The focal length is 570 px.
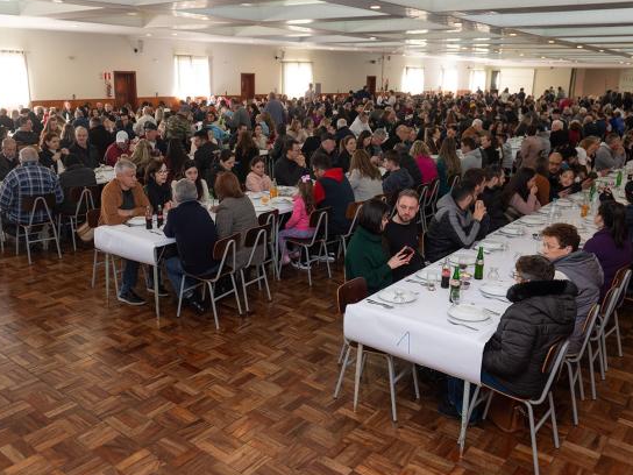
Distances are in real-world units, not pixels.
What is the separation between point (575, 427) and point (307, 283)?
9.91ft

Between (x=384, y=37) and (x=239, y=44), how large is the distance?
949 cm

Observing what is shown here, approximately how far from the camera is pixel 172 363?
4.24 meters

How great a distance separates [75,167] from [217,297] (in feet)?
9.65

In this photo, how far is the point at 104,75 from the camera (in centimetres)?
1802

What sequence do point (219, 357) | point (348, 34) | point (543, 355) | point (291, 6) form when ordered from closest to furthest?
point (543, 355) → point (219, 357) → point (291, 6) → point (348, 34)

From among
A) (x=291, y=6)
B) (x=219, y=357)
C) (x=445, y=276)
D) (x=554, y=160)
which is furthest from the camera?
(x=291, y=6)

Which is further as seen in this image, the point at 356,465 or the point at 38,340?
the point at 38,340

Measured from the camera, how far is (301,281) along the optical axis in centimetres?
602

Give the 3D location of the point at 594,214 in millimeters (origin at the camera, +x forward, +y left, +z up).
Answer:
(5804, -2814, 230)

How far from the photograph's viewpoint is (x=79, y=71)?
17363mm

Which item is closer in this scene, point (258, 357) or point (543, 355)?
point (543, 355)

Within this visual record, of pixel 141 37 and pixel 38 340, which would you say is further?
pixel 141 37

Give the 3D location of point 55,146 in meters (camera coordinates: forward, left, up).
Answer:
(7.81, 3.59, 1.26)

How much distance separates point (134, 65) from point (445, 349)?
1832 centimetres

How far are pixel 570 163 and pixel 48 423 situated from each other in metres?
6.35

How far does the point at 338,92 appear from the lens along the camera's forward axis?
2711cm

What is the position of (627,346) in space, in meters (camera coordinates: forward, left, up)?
(4.70, -2.55, -0.89)

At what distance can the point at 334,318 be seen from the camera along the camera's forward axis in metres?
5.11

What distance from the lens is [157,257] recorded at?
482cm

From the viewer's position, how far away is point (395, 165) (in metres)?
6.67

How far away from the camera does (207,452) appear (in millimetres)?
3257

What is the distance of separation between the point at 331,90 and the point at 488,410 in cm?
2449
